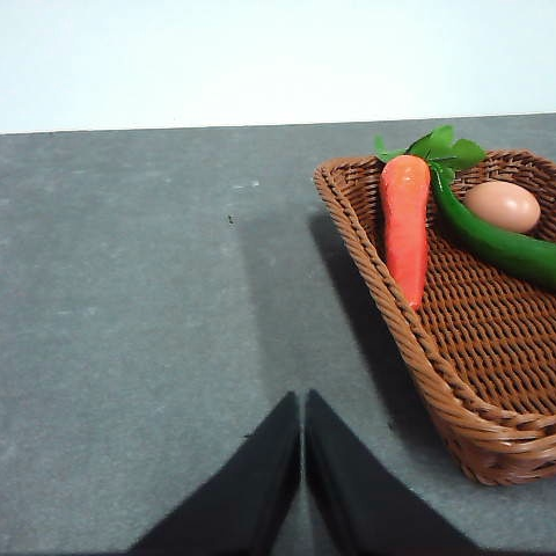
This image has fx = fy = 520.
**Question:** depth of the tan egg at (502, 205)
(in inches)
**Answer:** approximately 15.9 inches

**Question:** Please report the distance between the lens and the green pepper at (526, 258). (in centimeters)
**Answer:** approximately 36.0 centimeters

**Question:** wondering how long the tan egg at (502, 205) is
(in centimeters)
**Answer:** approximately 5.7 centimeters

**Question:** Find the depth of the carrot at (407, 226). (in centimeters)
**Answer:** approximately 36.5 centimeters

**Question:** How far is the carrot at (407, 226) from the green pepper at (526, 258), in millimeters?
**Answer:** approximately 84 millimeters

